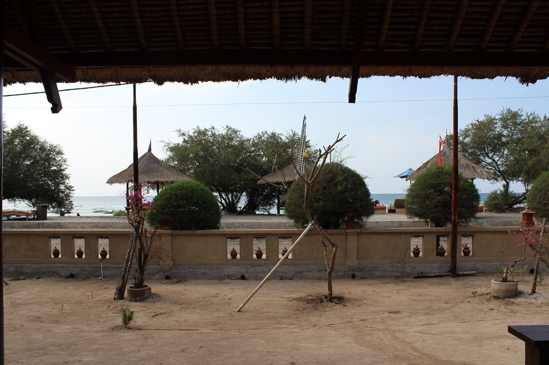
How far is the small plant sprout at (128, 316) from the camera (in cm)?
593.4
